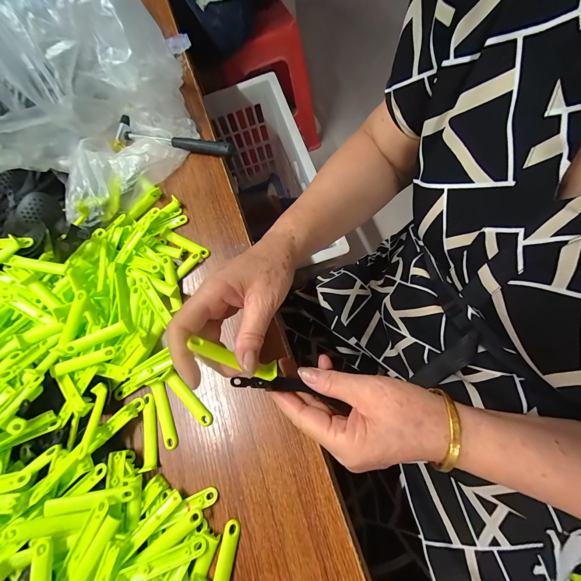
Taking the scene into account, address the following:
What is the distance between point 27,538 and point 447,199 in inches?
18.42

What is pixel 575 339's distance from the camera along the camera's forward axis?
0.548 feet

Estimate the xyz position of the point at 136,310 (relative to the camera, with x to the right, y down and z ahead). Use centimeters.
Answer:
(-19.0, 2.5, 34.1)

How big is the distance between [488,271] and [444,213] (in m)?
0.059

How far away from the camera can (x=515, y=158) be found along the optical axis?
7.02 inches

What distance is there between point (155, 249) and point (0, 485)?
278mm

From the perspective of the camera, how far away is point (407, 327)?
0.361 metres

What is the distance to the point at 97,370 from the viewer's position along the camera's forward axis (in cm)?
31.9

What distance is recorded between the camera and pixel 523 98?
168mm

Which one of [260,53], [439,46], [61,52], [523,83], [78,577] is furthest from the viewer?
[260,53]

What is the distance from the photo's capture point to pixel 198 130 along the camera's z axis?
449 mm

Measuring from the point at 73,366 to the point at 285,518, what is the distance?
0.925ft

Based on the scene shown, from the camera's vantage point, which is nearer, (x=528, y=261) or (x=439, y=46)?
(x=528, y=261)

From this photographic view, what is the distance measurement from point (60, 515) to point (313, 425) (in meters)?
0.256

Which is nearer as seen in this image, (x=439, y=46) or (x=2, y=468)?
(x=439, y=46)

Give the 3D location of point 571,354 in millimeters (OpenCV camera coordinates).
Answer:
(173, 39, 171)

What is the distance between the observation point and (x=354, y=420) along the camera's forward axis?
0.705 feet

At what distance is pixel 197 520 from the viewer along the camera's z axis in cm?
26.0

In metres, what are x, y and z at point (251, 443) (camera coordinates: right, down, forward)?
(-0.041, 0.159, 0.287)

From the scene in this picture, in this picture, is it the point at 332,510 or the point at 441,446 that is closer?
the point at 441,446

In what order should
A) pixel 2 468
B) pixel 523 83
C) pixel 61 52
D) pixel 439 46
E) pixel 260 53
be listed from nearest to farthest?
pixel 523 83
pixel 439 46
pixel 2 468
pixel 61 52
pixel 260 53

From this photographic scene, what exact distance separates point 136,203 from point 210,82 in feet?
2.352

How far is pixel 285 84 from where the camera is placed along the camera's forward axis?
102.7 cm
